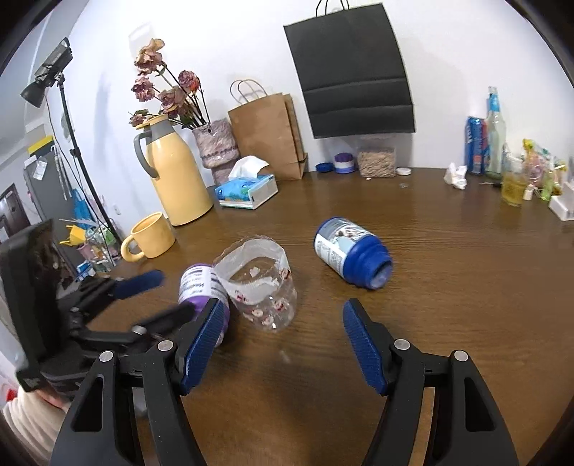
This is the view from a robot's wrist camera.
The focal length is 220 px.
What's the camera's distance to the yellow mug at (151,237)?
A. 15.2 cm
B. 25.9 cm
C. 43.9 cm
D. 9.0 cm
C.
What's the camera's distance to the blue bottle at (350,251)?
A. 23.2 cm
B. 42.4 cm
A.
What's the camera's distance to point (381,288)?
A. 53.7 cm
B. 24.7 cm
B.
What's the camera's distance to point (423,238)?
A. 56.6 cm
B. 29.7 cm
B.
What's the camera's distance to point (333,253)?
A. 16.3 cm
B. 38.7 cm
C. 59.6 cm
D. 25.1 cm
D.
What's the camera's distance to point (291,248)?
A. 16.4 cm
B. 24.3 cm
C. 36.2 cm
C.
